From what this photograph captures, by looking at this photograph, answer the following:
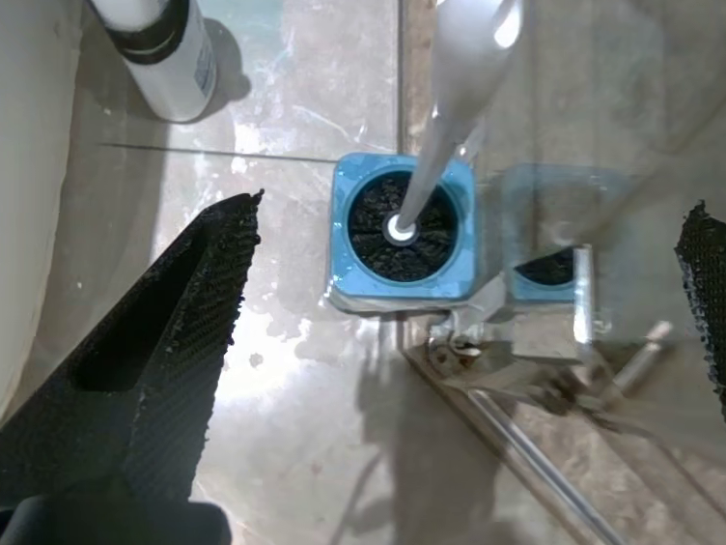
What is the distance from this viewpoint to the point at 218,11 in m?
0.618

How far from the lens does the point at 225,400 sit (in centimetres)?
57.8

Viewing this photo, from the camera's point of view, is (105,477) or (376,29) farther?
(376,29)

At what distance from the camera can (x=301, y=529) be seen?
0.573 m

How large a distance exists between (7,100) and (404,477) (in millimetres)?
454

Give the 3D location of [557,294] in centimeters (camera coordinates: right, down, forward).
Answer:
(9.9, 1.1, 30.8)

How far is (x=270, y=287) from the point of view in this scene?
0.593m

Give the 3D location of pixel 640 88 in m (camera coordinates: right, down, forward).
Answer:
(0.298, -0.197, 0.638)

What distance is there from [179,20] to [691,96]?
0.526 meters

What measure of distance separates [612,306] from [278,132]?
429 millimetres

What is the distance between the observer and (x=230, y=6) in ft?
2.034

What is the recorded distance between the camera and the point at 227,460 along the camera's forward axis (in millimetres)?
574

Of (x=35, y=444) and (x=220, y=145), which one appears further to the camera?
(x=220, y=145)

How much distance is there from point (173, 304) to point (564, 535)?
57.2 centimetres

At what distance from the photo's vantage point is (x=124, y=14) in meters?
0.409

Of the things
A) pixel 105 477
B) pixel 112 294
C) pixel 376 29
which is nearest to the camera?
pixel 105 477

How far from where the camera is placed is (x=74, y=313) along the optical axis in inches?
22.53

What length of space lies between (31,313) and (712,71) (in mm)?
722

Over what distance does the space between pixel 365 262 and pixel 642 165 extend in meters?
0.363

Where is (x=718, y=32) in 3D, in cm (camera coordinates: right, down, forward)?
(40.1, -27.0, 66.0)

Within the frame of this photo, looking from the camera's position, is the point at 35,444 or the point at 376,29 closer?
the point at 35,444

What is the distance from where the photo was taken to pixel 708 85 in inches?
25.54

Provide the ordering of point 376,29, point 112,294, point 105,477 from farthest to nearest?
point 376,29, point 112,294, point 105,477
